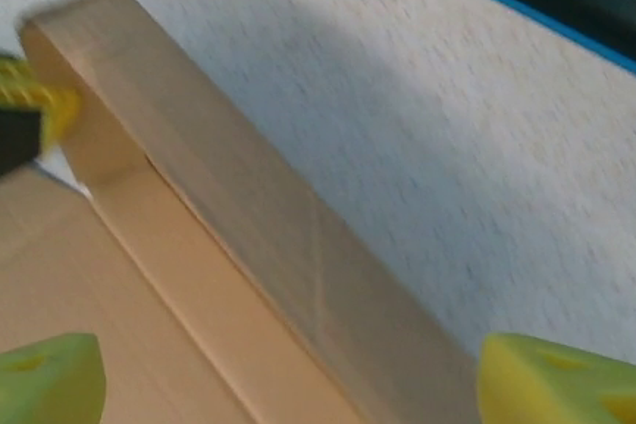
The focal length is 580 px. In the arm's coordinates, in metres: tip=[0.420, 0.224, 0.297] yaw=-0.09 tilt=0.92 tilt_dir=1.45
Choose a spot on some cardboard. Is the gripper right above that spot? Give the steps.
Cardboard: pixel (273, 366)
Spot straight below the gripper: (272, 411)
Gap right in the image ≈ 0.001 m
Gap up in the image ≈ 0.026 m
Image right, in the arm's axes = (cos(yaw), sin(yaw)) = (cos(-0.09), sin(-0.09)) = (0.996, -0.090)
Image up, in the arm's axes = (-sin(yaw), cos(yaw)) = (0.090, 0.996)
Move = gap right × image right + gap up × image up = 0.001 × (0.996, -0.090) + 0.026 × (0.090, 0.996) = (0.003, 0.026) m
New position = tip + move = (0.420, 0.224) + (0.003, 0.026) = (0.423, 0.250) m
Length of the move = √(0.003² + 0.026²) = 0.026 m
Lined up (within 0.02 m)? 0.026 ≥ 0.02, so no
